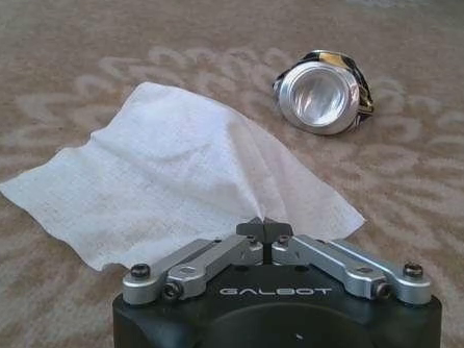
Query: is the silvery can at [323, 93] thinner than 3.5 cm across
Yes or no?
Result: no
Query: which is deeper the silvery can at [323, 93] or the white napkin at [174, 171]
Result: the silvery can
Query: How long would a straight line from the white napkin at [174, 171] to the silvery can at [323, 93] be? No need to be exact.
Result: about 15 cm
